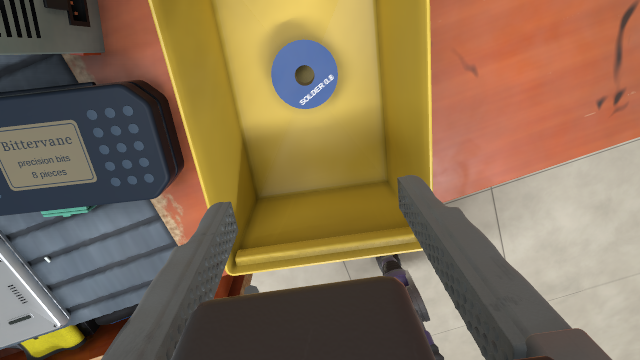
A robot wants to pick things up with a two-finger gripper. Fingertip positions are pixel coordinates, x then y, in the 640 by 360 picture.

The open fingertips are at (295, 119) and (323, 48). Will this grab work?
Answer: No

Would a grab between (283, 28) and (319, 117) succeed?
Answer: No

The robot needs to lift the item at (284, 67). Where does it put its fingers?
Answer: [[266, 87], [344, 61]]

